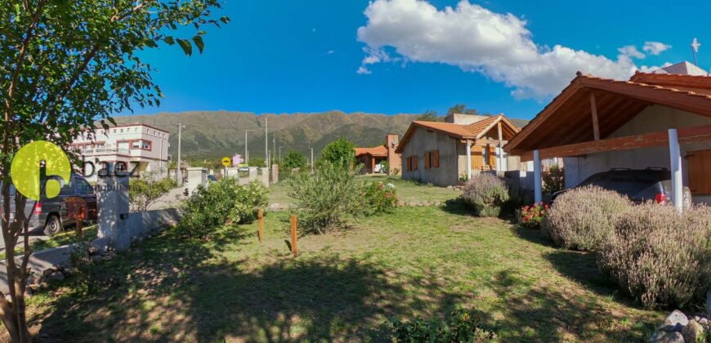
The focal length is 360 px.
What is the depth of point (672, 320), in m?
3.365
